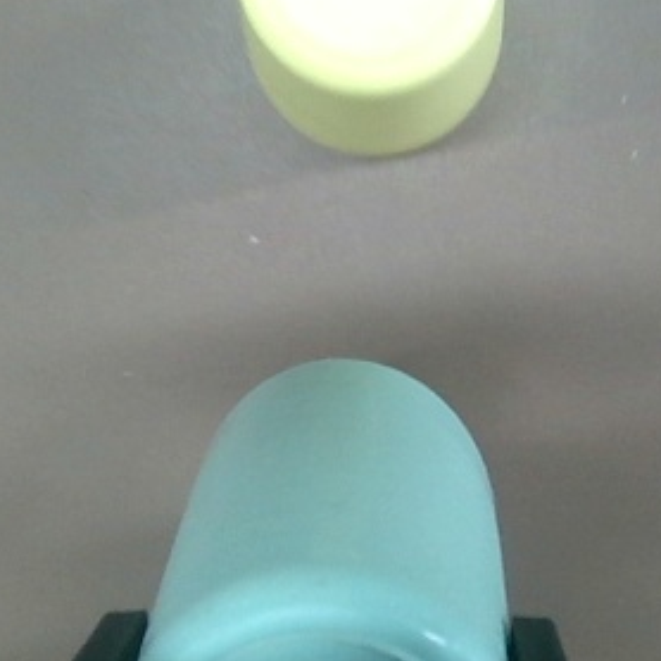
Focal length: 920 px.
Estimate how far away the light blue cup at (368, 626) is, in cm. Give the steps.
Actual span ≈ 5.1 cm
Endpoints: (150, 626), (505, 626)
Span in pixels = 505 − 150 = 355 px
Depth = focal length × actual span / span in pixels = 920 × 5.1 / 355 = 13.2 cm
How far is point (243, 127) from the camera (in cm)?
27.7
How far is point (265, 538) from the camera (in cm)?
13.7
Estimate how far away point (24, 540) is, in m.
0.30
